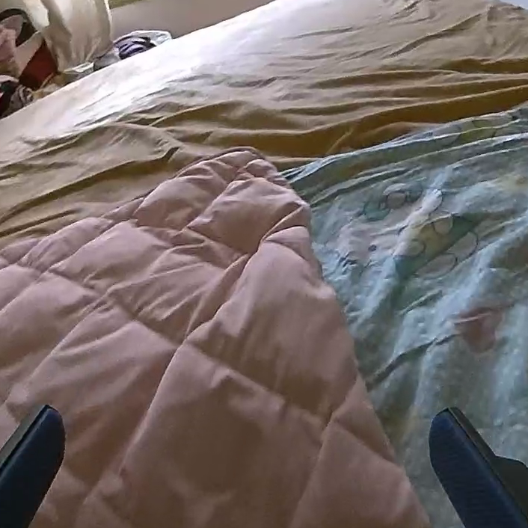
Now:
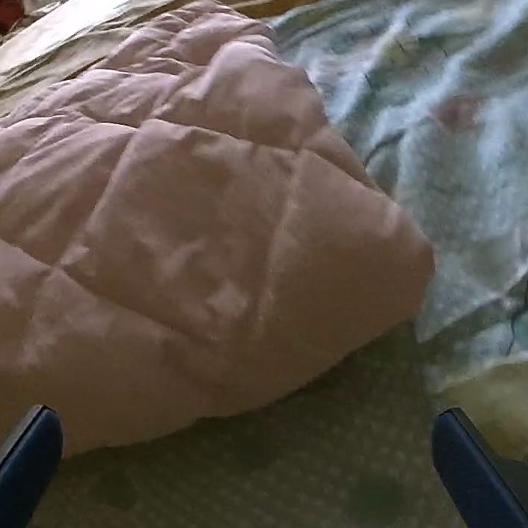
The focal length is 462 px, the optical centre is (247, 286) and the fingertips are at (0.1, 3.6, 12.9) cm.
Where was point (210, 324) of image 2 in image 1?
out of view
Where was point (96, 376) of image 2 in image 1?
out of view
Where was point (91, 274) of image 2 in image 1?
[127, 509]
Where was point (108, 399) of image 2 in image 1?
out of view
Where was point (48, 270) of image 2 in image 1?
[86, 492]
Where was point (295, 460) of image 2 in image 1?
out of view
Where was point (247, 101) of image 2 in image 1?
[282, 351]
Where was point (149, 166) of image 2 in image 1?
[184, 411]
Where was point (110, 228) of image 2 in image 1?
[145, 472]
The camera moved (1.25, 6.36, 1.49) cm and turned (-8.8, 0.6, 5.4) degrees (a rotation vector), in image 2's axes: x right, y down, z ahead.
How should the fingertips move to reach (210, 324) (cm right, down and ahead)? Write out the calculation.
In image 1: out of view, so can't triangulate
Depth by eye ≈ 13.8 cm
Right of the camera = (x - centre x) * depth / focal length = (210 - 247) * 13.8 / 462 = -1.1 cm
Down from the camera = (y - centre y) * depth / focal length = (324 - 286) * 13.8 / 462 = 1.1 cm
From the fingertips = (right, down, depth) - fingertips = (-1.1, 1.1, 13.8) - (0.1, 3.6, 12.9) = (-1.2, -2.5, 0.9) cm
Between the fingers? no
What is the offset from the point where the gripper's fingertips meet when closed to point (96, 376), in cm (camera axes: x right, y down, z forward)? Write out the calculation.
In image 1: out of view, so can't triangulate
Depth by eye ≈ 14.3 cm
Right of the camera ≈ -4.9 cm
Down from the camera ≈ 2.9 cm
From the fingertips = (right, down, depth) - fingertips = (-4.9, 2.9, 14.3) - (0.1, 3.6, 12.9) = (-5.0, -0.7, 1.4) cm
Between the fingers? no
